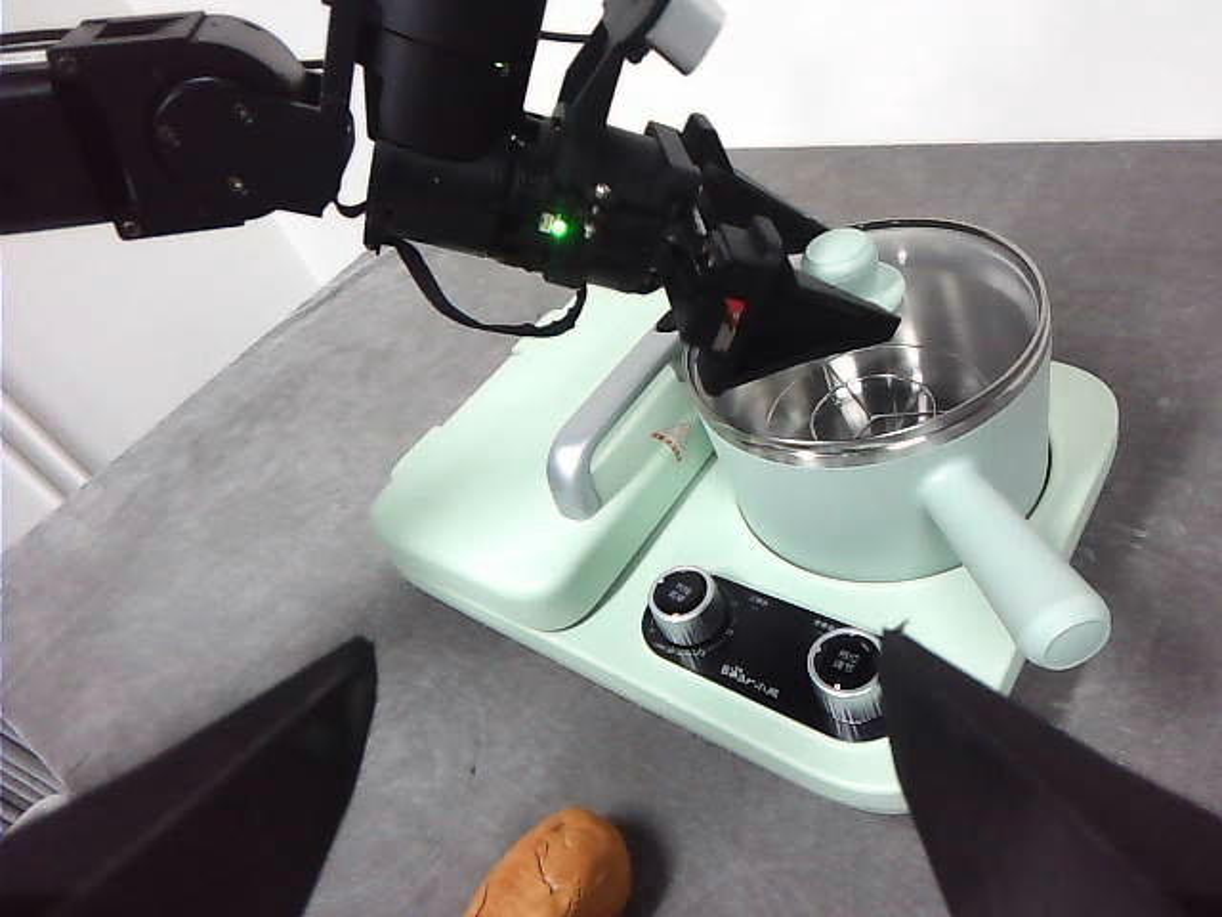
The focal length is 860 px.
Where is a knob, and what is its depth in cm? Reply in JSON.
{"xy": [684, 600], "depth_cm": 40.1}
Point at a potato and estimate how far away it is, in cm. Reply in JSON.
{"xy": [566, 868], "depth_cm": 36.3}
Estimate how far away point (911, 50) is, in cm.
71.9
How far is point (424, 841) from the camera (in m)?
0.444
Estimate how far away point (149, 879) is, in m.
0.073
